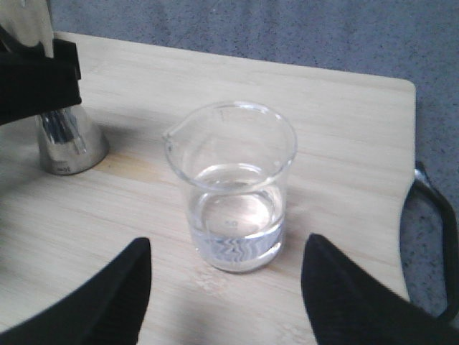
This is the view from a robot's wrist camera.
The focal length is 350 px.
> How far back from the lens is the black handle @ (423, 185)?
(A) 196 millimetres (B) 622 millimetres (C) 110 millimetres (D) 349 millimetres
(A)
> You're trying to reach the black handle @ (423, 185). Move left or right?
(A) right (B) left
(A)
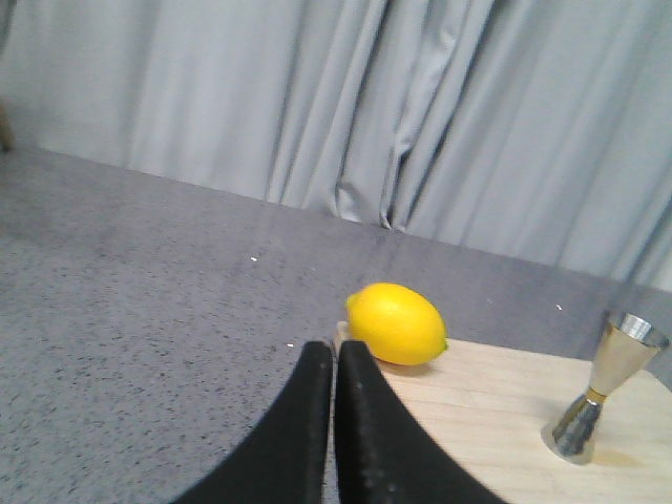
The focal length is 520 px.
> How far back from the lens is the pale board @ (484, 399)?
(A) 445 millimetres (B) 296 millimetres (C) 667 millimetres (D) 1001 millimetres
(A)
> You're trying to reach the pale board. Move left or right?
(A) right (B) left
(A)
